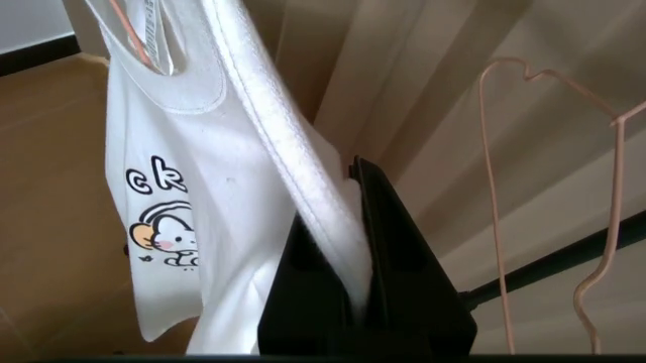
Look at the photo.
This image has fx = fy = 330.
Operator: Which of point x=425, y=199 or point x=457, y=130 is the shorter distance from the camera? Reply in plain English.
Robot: Point x=457, y=130 is nearer.
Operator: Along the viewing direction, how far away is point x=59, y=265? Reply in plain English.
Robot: Approximately 105.8 cm.
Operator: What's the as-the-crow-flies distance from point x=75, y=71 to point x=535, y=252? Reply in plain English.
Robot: ~196.5 cm
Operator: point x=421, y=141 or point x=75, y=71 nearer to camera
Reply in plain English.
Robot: Closer: point x=421, y=141
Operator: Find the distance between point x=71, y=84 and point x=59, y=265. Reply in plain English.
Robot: 89.7 cm
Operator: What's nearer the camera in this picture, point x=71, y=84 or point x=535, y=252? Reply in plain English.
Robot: Point x=535, y=252 is closer to the camera.
